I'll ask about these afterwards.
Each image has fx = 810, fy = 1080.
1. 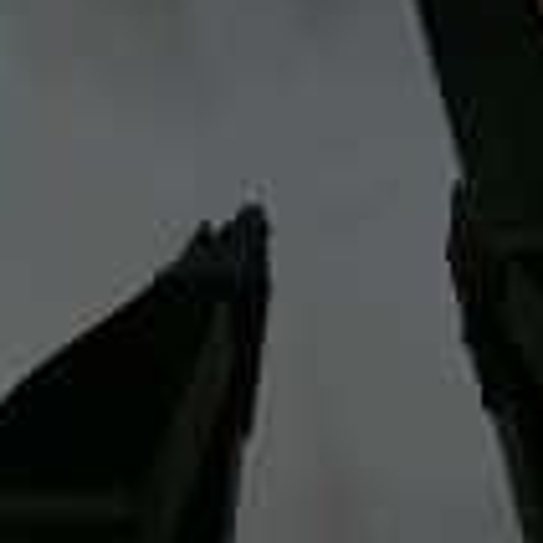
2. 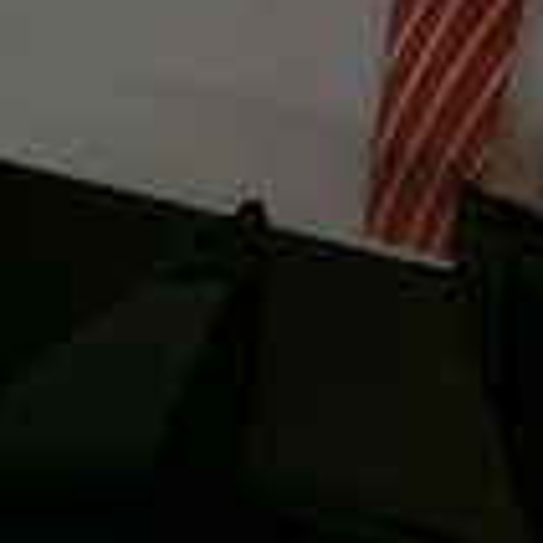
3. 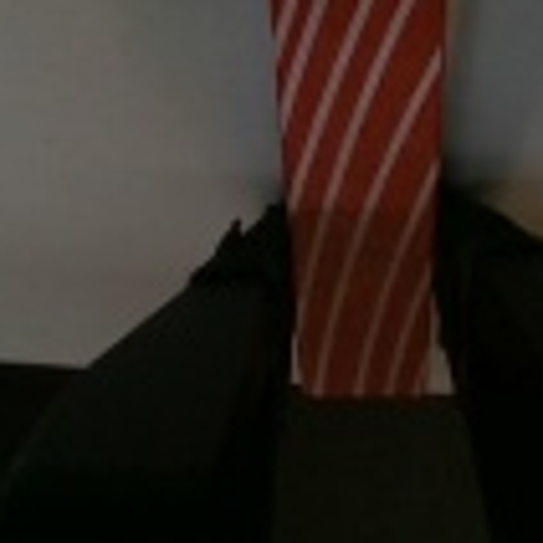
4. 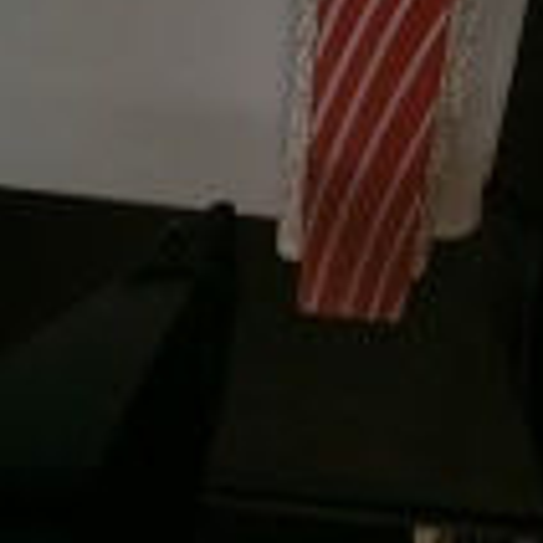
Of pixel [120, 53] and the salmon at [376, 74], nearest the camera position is the salmon at [376, 74].
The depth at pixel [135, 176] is eight inches.
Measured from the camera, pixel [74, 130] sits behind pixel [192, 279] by three inches.
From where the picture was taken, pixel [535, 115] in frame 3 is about five inches away.
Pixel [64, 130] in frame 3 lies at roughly six inches from the camera.
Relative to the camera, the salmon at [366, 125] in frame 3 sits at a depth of five inches.
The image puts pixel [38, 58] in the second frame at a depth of eight inches.
